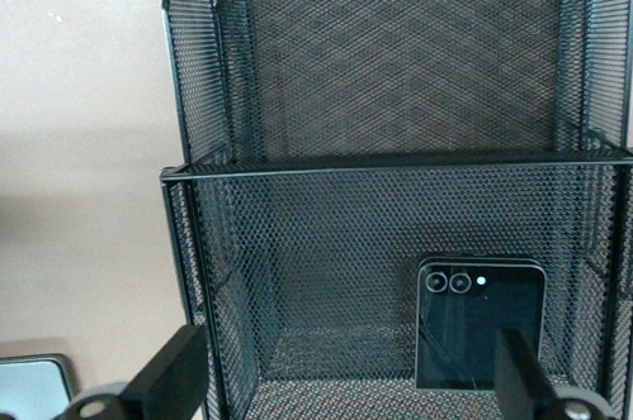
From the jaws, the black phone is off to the right as seen in the photo.
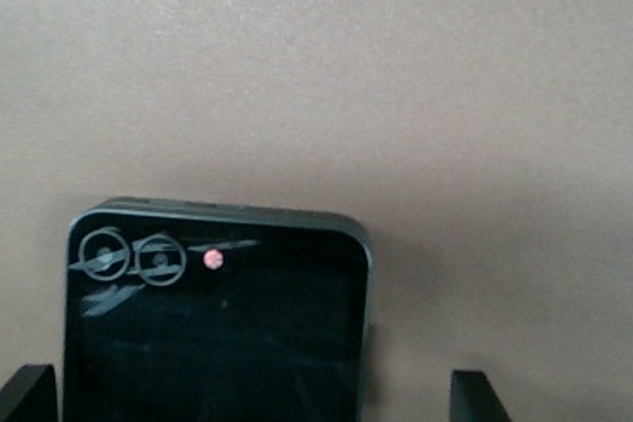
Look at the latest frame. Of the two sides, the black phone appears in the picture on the left.
